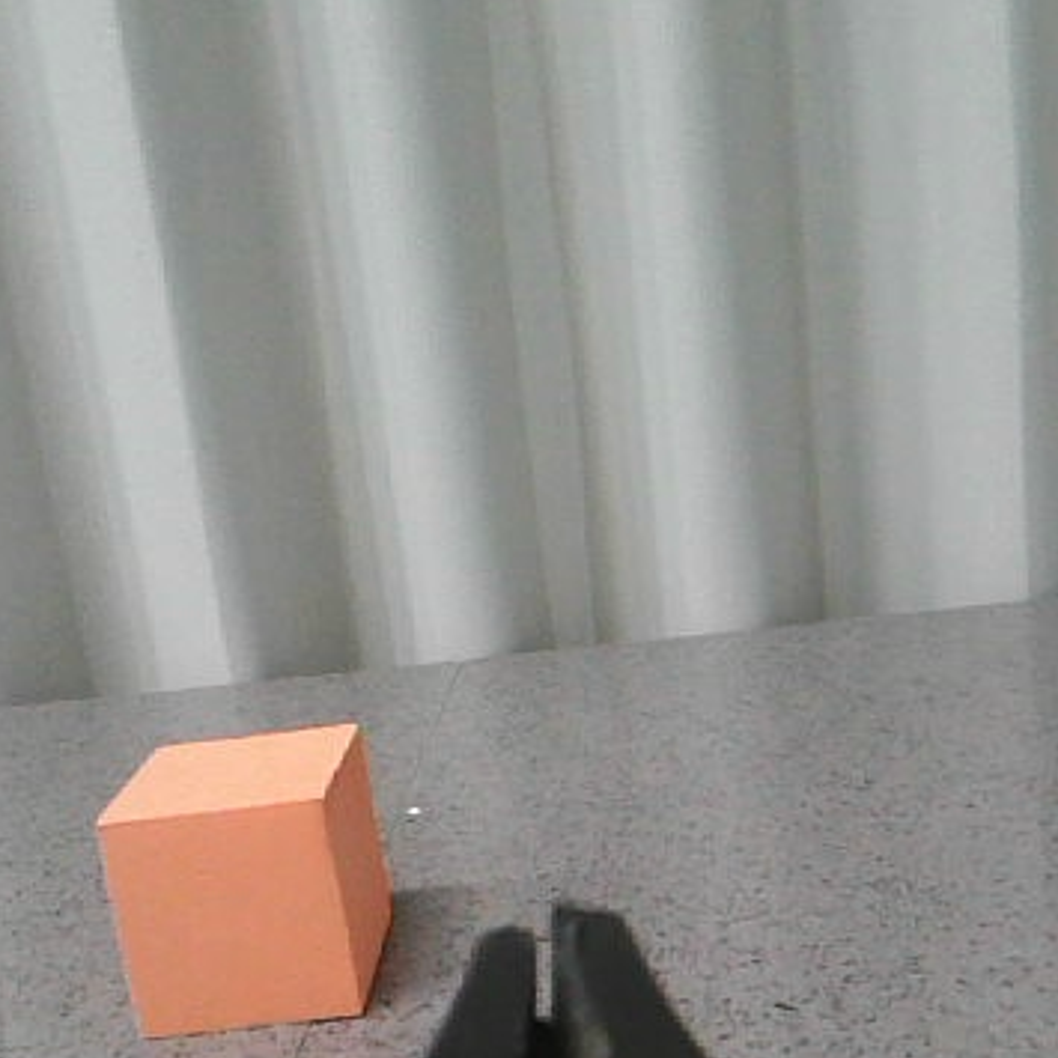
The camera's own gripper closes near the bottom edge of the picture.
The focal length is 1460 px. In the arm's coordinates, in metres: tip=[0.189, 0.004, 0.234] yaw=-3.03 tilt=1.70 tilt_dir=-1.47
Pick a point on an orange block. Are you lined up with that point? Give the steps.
Orange block: at (248, 877)
Where the gripper would land, going straight down: below the image
Offset right in the image: about -0.091 m
Offset up in the image: about 0.251 m
Image right, in the arm's axes = (cos(yaw), sin(yaw)) = (cos(-3.03), sin(-3.03)) = (-0.994, -0.111)
Image up, in the arm's axes = (-sin(yaw), cos(yaw)) = (0.111, -0.994)
Move = offset right * image right + offset up * image up = -0.091 * (-0.994, -0.111) + 0.251 * (0.111, -0.994) = (0.118, -0.239) m
Goal = tip + move = (0.189, 0.004) + (0.118, -0.239) = (0.307, -0.235) m
Length of the move = sqrt(0.118^2 + (-0.239)^2) = 0.267 m
Lined up (within 0.02 m)? 0.267 >= 0.02, so no
